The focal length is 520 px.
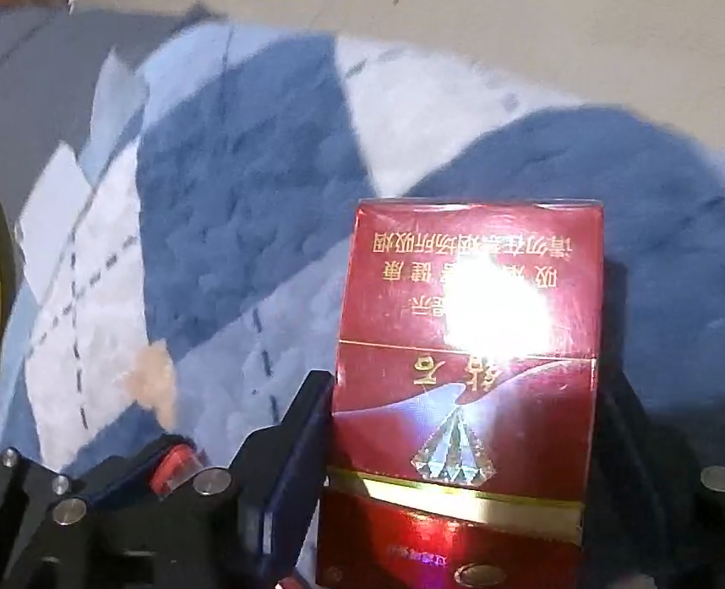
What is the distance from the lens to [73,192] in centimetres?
23.1

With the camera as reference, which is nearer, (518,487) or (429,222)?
(518,487)

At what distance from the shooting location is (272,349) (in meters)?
0.155

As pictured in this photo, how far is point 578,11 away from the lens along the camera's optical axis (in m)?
0.758

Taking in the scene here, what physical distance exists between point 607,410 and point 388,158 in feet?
0.341

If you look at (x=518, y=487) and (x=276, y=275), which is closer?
(x=518, y=487)

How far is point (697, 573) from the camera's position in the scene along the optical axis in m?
0.057

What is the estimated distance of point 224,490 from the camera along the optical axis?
0.081 metres

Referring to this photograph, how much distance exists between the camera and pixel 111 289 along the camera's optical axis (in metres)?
0.196

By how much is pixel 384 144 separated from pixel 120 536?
0.135 m

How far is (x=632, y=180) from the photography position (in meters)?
0.124

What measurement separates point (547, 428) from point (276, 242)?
10.5cm

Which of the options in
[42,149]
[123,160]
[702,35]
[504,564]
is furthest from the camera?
[702,35]

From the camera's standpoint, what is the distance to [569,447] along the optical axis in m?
0.091

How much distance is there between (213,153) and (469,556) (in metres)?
0.165

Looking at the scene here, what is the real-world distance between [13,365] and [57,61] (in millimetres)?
222

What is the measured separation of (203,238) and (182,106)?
0.074m

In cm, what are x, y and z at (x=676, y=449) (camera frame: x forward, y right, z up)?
(7.8, 5.3, -2.8)

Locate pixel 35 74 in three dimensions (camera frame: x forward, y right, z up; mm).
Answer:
(322, -256, 154)

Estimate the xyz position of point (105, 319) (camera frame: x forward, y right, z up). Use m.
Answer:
(0.193, -0.102, -0.011)

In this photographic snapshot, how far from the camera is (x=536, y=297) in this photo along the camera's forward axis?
0.328ft

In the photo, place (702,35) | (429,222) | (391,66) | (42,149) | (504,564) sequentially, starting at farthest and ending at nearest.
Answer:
(702,35), (42,149), (391,66), (429,222), (504,564)

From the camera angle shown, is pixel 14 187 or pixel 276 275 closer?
pixel 276 275
